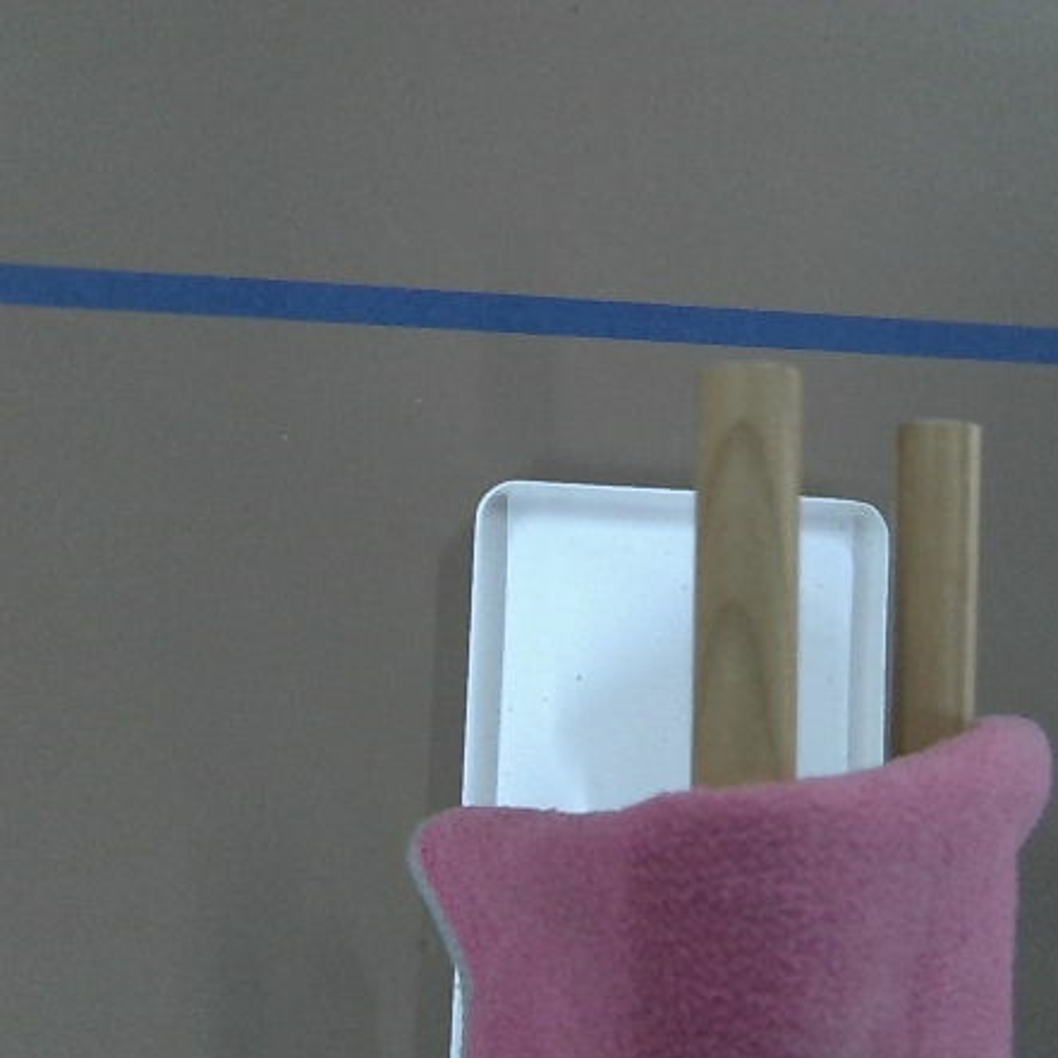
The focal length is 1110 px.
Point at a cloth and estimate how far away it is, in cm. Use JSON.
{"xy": [702, 968], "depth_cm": 13.7}
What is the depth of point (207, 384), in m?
0.275
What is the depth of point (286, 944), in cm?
27.1
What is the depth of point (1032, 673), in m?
0.303
